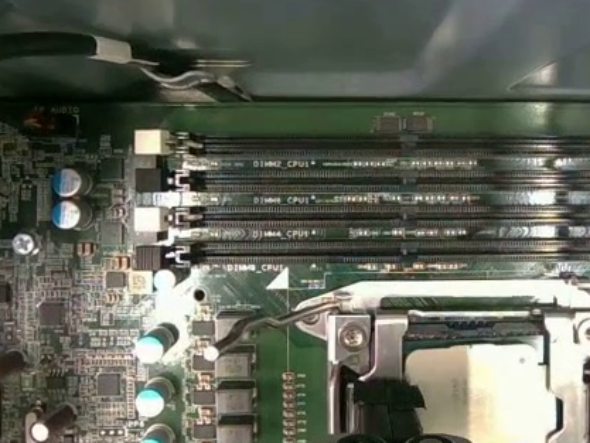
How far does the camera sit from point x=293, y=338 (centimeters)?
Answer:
17.0 centimeters
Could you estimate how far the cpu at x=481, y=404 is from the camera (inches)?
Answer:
6.3 inches
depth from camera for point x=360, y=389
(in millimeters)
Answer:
158 millimeters
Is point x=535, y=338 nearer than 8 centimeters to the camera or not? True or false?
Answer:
false
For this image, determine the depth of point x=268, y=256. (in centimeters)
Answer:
16.9 centimeters
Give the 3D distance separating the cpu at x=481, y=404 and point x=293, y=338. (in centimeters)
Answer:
5.8 centimeters
